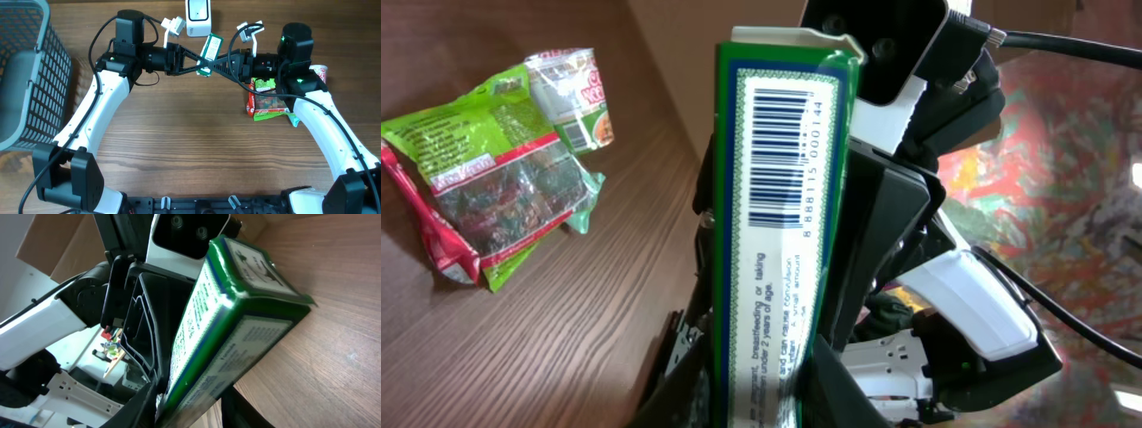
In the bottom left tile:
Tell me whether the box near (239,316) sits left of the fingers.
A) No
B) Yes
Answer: A
